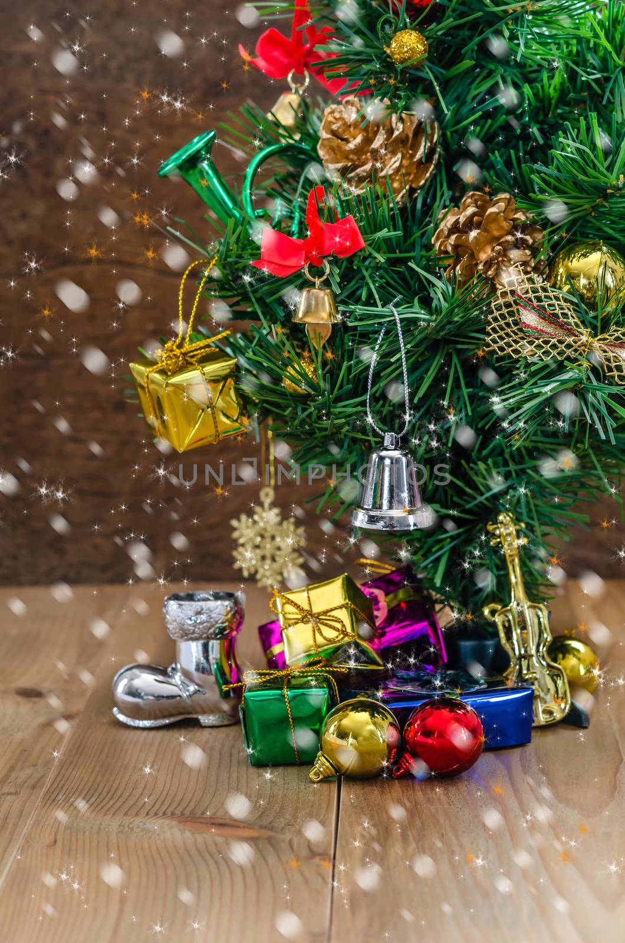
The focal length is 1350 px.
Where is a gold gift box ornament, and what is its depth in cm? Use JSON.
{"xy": [191, 385], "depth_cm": 57.2}
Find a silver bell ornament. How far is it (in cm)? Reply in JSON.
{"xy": [391, 470], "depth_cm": 54.8}
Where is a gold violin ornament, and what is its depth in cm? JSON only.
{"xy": [526, 632], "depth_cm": 58.6}
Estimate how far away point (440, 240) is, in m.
0.565
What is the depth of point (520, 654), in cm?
58.3
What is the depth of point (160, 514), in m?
0.802
